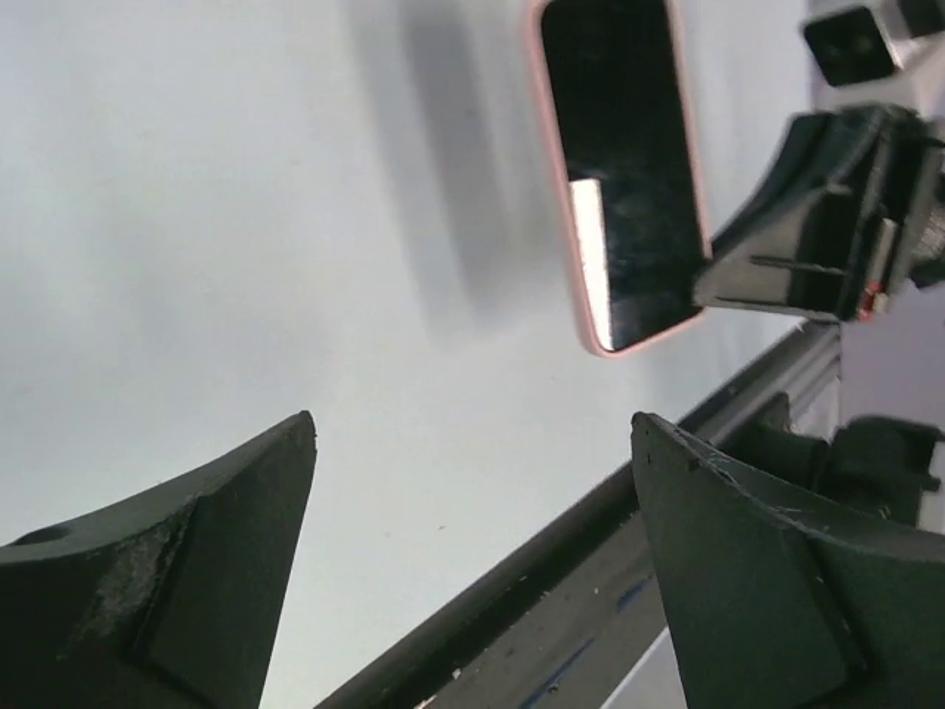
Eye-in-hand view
In the direction the gripper is pointing, how far off is the phone at (x=609, y=65), in mm? Format: JSON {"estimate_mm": 154}
Looking at the image, is the phone at (x=609, y=65) situated on the gripper's left or right? Format: JSON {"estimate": "right"}
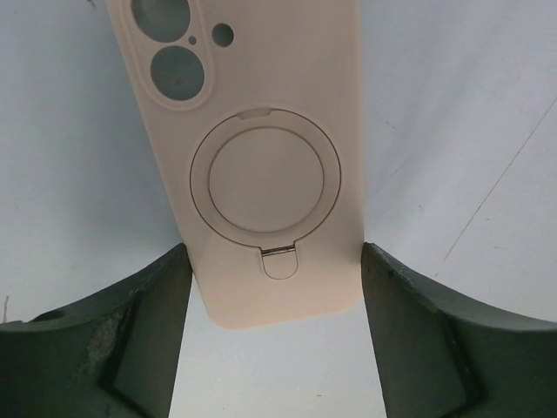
In the direction the gripper is pointing, how far off is the beige phone case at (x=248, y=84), in mm? Format: JSON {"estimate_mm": 24}
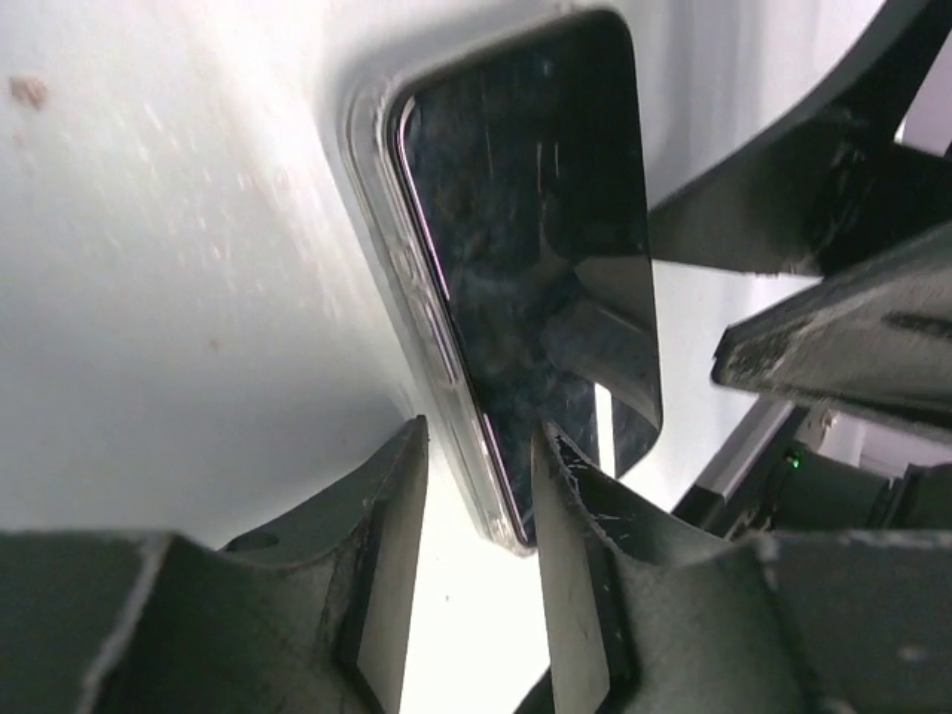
In the direction the gripper is pointing, how far off is the phone, in mm? Format: JSON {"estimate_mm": 42}
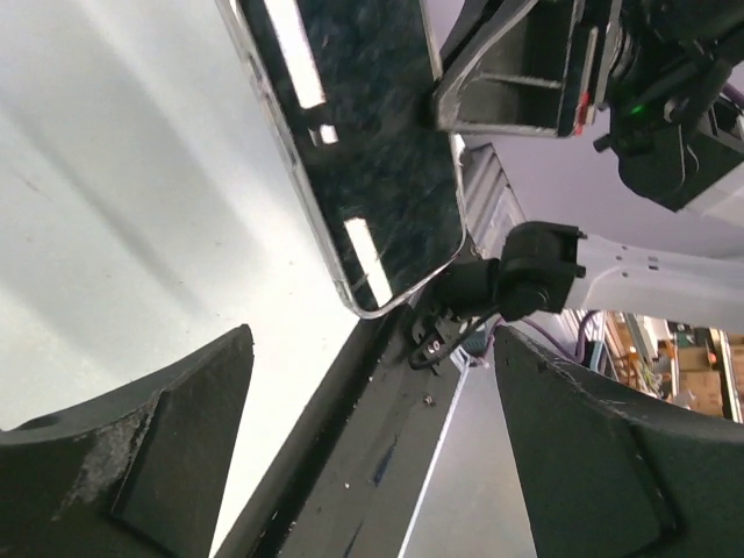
In the direction the gripper is pointing, how far off is the phone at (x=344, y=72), in mm? Format: JSON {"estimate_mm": 78}
